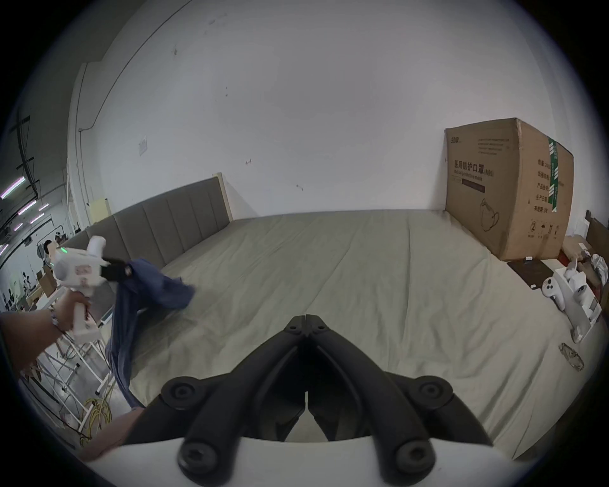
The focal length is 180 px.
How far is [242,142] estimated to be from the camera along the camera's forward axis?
3.448 ft

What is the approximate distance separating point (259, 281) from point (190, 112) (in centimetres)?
148.4

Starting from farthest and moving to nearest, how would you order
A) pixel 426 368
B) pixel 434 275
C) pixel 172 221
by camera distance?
pixel 172 221
pixel 434 275
pixel 426 368

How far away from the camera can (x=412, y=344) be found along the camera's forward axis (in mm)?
266

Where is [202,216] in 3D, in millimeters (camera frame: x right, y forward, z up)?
(-651, 1030, 178)

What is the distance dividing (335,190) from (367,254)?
597mm

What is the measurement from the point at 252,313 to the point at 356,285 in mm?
277

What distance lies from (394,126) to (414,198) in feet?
1.439

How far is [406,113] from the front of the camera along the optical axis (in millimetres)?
725

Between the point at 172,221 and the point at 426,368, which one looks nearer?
the point at 426,368

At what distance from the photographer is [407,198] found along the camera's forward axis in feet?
3.109

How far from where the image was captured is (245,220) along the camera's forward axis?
1.245 m

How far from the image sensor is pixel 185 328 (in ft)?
1.219

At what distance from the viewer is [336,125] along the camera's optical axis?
0.873 metres

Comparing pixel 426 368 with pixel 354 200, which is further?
pixel 354 200

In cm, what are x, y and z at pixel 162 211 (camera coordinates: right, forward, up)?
(-74.7, 74.5, 16.7)

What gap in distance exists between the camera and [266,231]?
3.087 feet

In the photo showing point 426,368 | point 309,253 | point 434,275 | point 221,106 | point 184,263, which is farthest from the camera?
point 221,106

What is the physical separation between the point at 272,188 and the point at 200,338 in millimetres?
1002

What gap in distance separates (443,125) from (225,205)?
156.1cm

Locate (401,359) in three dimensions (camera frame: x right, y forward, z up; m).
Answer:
(0.172, 0.247, -0.205)

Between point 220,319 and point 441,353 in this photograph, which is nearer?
point 441,353

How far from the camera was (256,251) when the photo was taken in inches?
29.14
